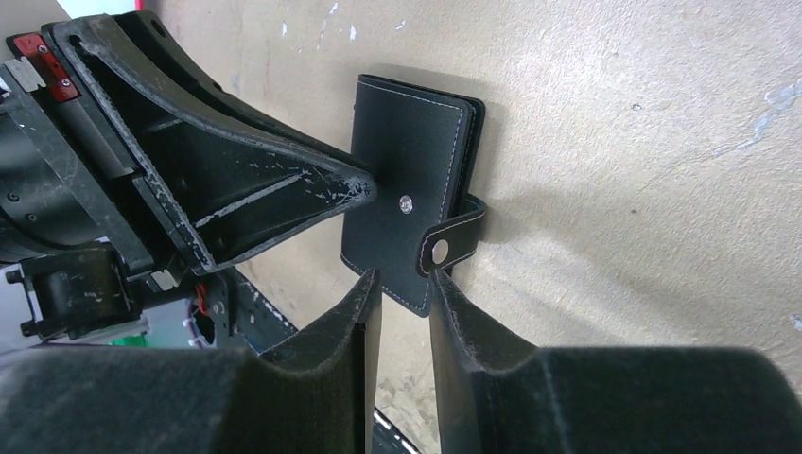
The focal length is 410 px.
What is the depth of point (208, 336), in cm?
50.0
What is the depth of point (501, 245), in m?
0.18
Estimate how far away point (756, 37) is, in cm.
11.2
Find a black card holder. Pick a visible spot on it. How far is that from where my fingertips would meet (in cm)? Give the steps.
Where the fingertips would meet: at (404, 276), depth ≈ 15.0 cm
Black card holder: at (416, 122), depth ≈ 18.6 cm
Forward = object depth − fingertip depth = 18.6 − 15.0 = 3.6 cm
Right of the fingertips ≈ 0.5 cm
Down from the fingertips ≈ -6.6 cm
Straight-line distance = √(forward² + right² + down²) = √(3.6² + 0.5² + (-6.6)²) = 7.5 cm
